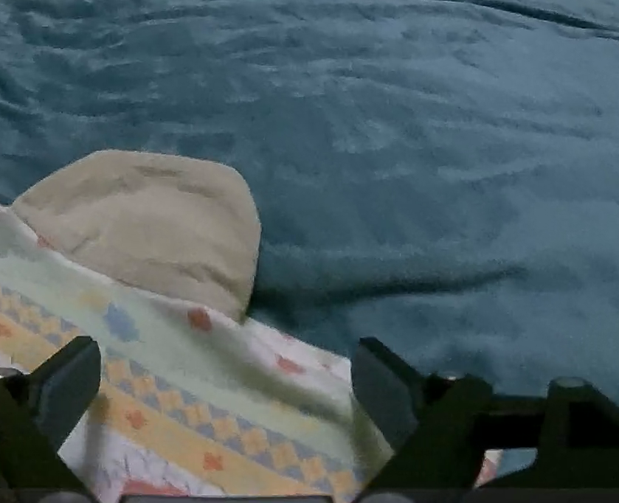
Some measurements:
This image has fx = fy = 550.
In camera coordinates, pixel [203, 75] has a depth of 32.9 centimetres.
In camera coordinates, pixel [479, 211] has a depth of 24.0 centimetres.
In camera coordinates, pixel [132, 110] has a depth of 30.6 centimetres.
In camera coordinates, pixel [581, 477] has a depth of 6.2 centimetres.
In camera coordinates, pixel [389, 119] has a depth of 28.7 centimetres.
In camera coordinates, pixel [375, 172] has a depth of 25.4 centimetres.
